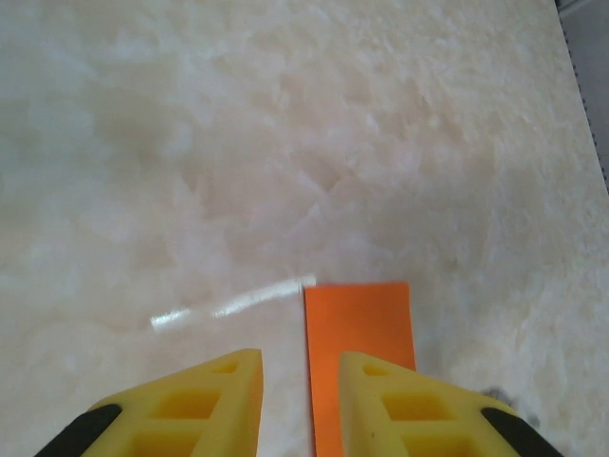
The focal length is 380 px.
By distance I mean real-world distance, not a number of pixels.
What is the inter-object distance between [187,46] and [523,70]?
0.421 meters

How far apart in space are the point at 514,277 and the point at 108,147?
37.2 centimetres

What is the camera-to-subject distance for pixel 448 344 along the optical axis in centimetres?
30.5

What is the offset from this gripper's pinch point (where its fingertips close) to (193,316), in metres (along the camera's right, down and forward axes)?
(-0.057, 0.011, 0.108)

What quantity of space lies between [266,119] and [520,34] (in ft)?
1.330

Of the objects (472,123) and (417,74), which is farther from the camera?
(472,123)

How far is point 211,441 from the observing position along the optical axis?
5.5 centimetres

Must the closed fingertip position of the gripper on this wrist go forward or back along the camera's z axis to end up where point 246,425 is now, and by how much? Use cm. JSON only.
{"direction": "back", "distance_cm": 2.2}

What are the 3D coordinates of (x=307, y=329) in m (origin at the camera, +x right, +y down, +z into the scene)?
(0.006, 0.062, 0.237)

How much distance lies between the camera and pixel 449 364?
0.302m

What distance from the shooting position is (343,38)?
296 mm

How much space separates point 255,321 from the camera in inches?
8.66

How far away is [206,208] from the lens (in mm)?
215

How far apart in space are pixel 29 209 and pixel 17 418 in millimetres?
90

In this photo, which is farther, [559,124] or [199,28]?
[559,124]

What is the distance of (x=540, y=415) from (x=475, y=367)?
0.359 ft

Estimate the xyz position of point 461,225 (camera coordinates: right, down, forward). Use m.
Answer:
(0.149, -0.006, 0.339)

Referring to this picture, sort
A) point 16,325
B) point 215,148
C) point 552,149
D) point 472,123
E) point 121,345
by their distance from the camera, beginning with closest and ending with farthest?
point 16,325 < point 121,345 < point 215,148 < point 472,123 < point 552,149

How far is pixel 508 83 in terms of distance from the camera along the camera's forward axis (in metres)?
0.428

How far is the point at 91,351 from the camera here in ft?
0.573

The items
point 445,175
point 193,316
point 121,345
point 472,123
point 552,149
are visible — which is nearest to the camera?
point 121,345

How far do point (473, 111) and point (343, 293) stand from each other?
253 millimetres

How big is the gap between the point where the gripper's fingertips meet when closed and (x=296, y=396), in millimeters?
148

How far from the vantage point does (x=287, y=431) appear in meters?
0.220

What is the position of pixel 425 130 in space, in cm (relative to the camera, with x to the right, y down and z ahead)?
(11.3, -9.0, 33.2)

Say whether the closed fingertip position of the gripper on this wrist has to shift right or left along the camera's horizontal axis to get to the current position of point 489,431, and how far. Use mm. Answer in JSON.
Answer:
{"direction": "right", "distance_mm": 29}

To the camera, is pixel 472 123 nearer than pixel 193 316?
No
